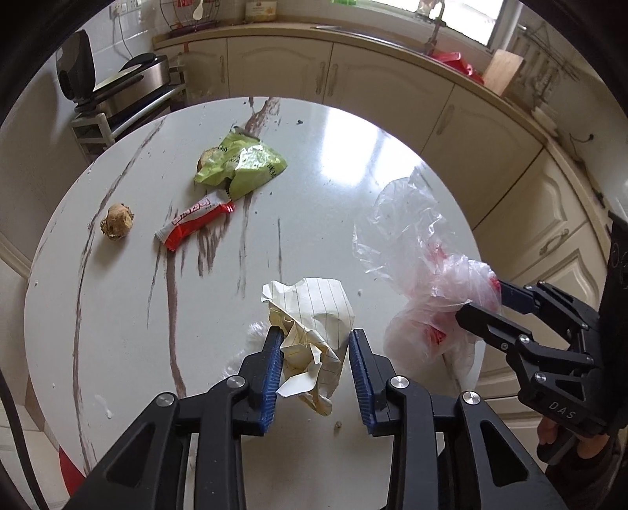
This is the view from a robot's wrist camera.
Input: Give the pixel coordinates of a round table. Answer "not visible" if you can't see it.
Output: x=118, y=314
Input: Where in the image do you see the green snack packet, and how far from the camera (in mm)? Answer "not visible" if you can't see it.
Output: x=241, y=167, 221 mm
Input: How far back from the lens is the spot at x=288, y=235? Answer in a sentence.
Output: Its depth is about 224 mm.
Input: Give a pixel on a red-and-white wrapper, and its distance along the optical axis in mm. Answer "not visible" if you can't see it.
Output: x=194, y=224, 207 mm
